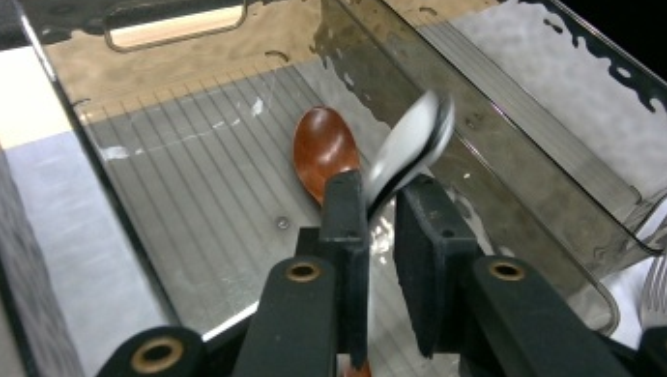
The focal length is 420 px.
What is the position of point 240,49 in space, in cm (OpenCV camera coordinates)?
(-6.5, -9.8, 29.2)

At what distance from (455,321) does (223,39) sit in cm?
25.5

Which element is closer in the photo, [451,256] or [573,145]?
[451,256]

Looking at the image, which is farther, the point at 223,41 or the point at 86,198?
the point at 223,41

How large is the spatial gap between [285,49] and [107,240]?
180 millimetres

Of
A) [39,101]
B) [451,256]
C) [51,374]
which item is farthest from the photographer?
[39,101]

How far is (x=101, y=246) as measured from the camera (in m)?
0.21

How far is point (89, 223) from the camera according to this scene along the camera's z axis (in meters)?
0.22

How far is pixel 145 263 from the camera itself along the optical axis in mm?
143

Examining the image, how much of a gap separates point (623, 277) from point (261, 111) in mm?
270

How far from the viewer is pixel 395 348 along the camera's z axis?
21.8 centimetres

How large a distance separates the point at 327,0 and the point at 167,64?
0.358 ft

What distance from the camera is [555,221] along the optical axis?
22.4 centimetres

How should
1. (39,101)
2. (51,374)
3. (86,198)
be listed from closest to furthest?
(51,374)
(86,198)
(39,101)

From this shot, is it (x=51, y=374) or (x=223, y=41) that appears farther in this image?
(x=223, y=41)

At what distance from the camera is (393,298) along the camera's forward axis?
0.23 metres

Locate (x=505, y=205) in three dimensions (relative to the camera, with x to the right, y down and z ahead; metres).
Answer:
(0.082, 0.008, 0.198)

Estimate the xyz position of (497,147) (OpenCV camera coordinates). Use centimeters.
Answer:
(9.2, -2.3, 23.3)

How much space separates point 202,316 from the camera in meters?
0.20

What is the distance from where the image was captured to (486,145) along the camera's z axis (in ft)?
0.78

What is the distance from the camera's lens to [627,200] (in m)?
0.32

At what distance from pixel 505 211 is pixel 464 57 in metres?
0.22

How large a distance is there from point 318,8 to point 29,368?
235 mm
